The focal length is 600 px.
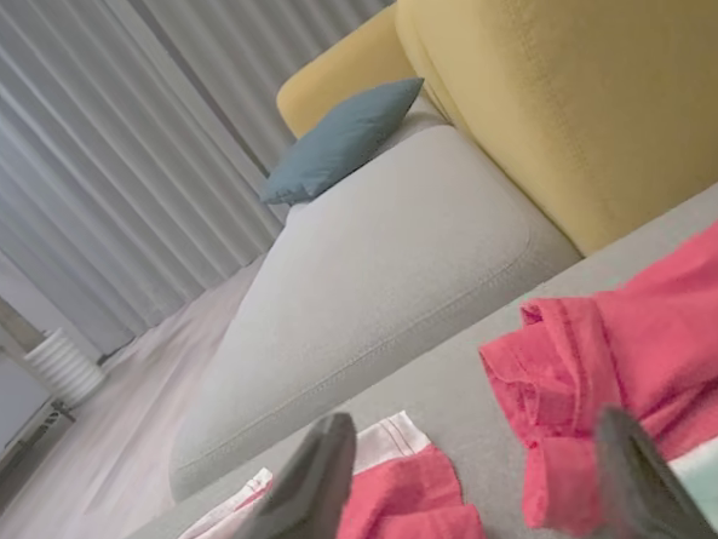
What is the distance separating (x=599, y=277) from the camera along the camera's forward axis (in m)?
0.394

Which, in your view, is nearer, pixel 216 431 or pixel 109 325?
pixel 216 431

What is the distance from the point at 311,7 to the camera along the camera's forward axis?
3640 mm

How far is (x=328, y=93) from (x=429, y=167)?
185.2 cm

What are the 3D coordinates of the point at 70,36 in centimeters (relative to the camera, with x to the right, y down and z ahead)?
(-151.1, -121.4, 375.0)

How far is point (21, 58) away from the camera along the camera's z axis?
3.801m

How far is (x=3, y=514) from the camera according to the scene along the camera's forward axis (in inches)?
99.98

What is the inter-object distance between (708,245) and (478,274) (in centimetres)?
38.8

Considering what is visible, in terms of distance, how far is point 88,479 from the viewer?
2188 millimetres

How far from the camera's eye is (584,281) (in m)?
0.403

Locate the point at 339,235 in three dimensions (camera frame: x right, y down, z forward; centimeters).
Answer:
(-2.9, -5.4, 104.8)

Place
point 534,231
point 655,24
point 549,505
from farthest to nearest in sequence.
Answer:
1. point 534,231
2. point 655,24
3. point 549,505

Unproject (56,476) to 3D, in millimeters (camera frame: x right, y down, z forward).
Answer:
(-1210, 836, 2513)

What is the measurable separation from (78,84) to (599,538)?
4.112 metres

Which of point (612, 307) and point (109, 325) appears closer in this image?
point (612, 307)

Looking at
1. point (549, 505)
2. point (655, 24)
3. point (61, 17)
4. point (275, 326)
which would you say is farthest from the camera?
point (61, 17)

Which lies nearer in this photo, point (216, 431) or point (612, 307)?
point (612, 307)

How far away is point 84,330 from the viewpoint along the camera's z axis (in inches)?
168.80

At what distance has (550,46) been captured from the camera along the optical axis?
0.501 metres

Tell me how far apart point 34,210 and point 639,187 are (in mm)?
4148

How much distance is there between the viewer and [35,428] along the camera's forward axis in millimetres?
2994

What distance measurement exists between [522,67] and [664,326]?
0.365 meters

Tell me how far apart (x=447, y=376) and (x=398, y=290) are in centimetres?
29.1
